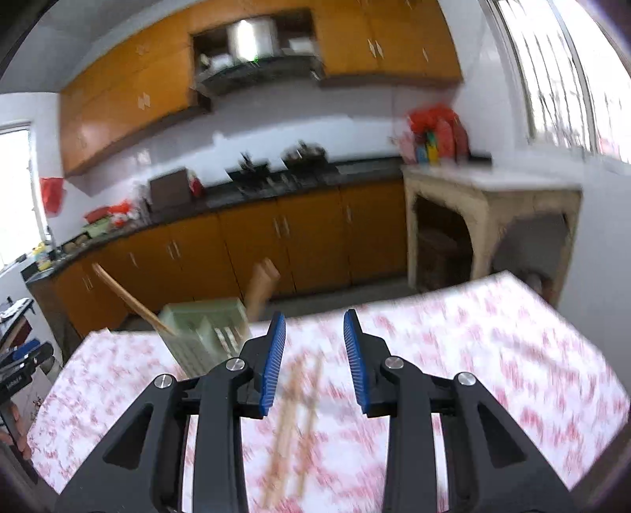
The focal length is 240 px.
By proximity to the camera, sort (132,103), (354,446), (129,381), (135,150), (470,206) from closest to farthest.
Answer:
(354,446) → (129,381) → (470,206) → (132,103) → (135,150)

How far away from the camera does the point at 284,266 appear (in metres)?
1.576

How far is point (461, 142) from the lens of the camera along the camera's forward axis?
149.4cm

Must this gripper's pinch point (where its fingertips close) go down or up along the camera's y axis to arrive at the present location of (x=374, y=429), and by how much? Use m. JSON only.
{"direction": "down", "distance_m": 0.190}

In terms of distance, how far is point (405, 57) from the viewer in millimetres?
1216

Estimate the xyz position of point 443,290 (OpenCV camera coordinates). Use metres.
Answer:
(0.705, 0.186, 1.197)

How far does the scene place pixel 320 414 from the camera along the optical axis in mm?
291

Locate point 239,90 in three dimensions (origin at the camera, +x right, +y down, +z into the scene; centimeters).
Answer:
(-60.8, -134.2, 156.3)

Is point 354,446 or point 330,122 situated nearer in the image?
point 354,446

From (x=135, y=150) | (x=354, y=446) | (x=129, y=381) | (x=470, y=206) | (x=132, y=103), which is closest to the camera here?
(x=354, y=446)

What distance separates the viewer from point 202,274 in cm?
154.8

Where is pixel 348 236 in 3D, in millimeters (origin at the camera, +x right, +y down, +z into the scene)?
(211, -124, 1524)

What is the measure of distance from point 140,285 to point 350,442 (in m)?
1.920

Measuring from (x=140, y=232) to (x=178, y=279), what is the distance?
441mm

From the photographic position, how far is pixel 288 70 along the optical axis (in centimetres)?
135.4

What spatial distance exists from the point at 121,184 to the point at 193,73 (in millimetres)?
1314

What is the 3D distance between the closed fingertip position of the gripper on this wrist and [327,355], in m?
0.301

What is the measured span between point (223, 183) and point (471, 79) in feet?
7.197

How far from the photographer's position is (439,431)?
0.223m

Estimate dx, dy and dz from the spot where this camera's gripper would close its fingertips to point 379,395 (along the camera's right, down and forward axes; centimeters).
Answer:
(1.9, 0.7, -6.4)

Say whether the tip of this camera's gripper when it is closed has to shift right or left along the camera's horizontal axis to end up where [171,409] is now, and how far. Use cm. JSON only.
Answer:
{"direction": "left", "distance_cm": 4.6}

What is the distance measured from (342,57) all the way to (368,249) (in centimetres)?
133.9

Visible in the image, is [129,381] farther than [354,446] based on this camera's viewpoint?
Yes

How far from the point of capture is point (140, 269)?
4.884 feet

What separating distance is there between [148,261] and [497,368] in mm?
1924

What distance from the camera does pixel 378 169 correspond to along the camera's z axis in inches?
64.23
